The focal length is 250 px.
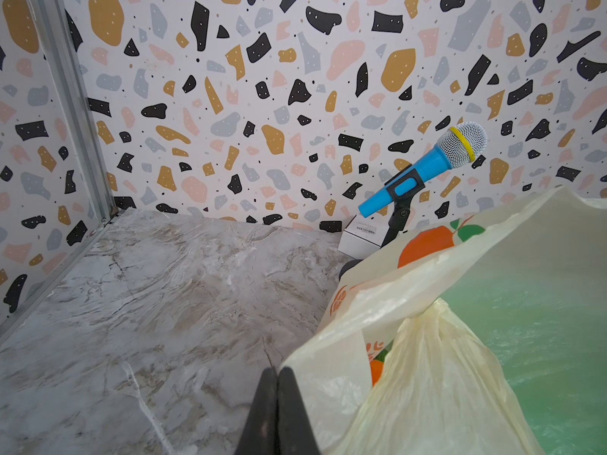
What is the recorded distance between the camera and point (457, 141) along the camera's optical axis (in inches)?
13.87

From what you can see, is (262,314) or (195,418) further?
(262,314)

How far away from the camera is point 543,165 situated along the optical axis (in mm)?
615

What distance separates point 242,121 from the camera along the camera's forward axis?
1.660 feet

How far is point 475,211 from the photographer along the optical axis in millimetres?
664

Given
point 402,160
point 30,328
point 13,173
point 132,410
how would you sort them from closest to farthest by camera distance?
point 132,410 → point 30,328 → point 13,173 → point 402,160

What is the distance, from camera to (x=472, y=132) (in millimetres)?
349

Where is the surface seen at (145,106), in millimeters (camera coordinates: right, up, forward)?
(-304, 216, 471)

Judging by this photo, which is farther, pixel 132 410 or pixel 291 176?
pixel 291 176

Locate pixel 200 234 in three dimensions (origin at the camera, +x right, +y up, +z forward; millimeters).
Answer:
(-222, -16, 526)

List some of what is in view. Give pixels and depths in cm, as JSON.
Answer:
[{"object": "small white box", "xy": [358, 236], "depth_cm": 54.3}]

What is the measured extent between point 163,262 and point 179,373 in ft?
0.679

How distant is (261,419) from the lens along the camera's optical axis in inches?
2.58

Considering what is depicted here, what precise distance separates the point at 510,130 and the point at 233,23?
0.569 metres

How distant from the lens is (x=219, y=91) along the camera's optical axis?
1.558 feet

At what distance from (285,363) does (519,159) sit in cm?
72.1

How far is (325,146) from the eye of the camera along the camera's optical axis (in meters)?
0.550

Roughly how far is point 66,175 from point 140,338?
1.151 ft
